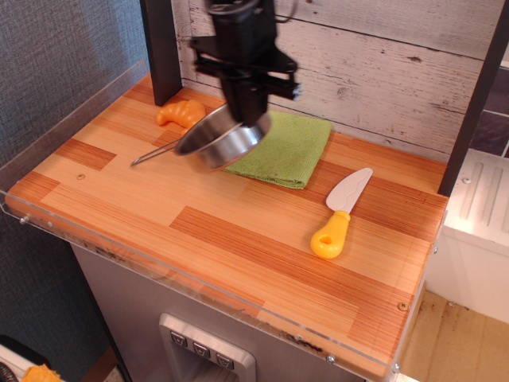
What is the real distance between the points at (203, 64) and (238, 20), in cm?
7.7
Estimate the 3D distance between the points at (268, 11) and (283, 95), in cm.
6.4
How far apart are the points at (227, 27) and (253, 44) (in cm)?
2.4
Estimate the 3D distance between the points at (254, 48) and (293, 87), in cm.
4.2
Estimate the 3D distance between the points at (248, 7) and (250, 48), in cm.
3.5
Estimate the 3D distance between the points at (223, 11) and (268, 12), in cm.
4.6
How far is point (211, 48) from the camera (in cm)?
39.0
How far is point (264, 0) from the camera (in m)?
0.358
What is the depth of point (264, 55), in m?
0.374
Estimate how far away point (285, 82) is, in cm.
37.8
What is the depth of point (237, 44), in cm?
36.0
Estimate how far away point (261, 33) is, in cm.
37.0
